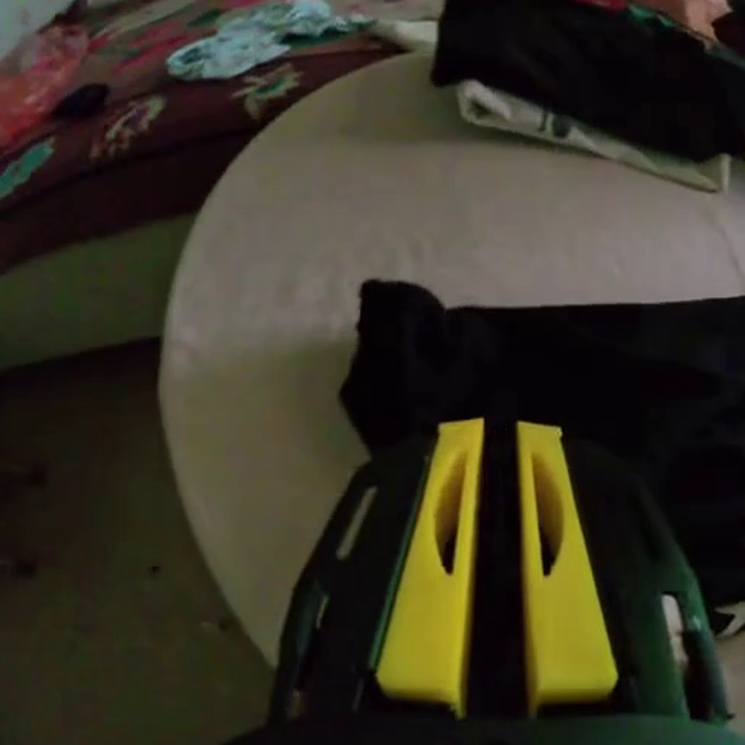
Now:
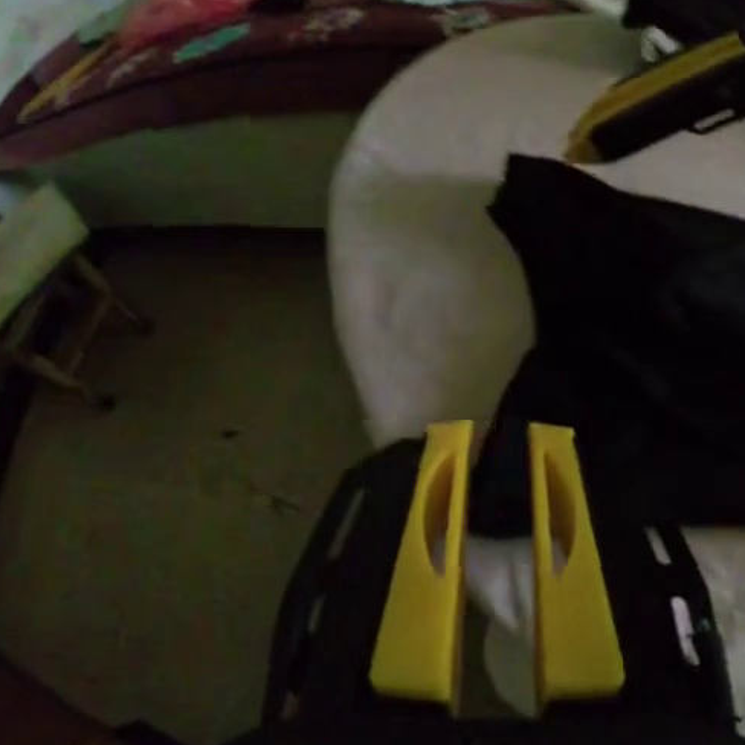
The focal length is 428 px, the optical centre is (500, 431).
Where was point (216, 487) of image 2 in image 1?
[161, 625]
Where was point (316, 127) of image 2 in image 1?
[146, 240]
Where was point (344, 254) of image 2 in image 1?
[209, 506]
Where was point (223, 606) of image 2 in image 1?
[212, 737]
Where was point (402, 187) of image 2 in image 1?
[240, 398]
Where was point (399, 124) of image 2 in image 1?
[216, 299]
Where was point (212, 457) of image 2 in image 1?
[147, 595]
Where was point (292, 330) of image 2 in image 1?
hidden
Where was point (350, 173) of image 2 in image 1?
[182, 389]
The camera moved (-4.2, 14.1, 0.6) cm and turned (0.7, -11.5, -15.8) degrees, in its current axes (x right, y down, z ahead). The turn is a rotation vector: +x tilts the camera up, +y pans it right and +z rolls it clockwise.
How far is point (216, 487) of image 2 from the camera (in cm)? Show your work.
Match in image 1: (161, 625)
Lens distortion: too large to triangulate
Depth: about 108.2 cm
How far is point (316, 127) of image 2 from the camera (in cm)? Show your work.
Match in image 1: (146, 240)
Lens distortion: too large to triangulate
Depth: about 80.0 cm
